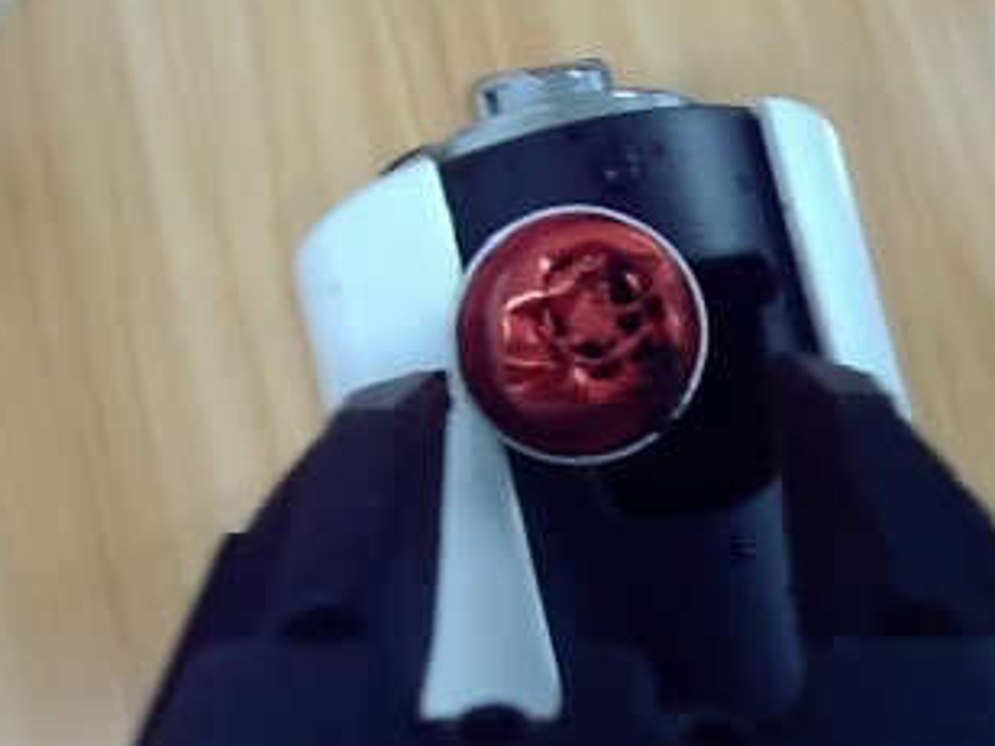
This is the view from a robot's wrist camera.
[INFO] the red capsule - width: 1.3 inches
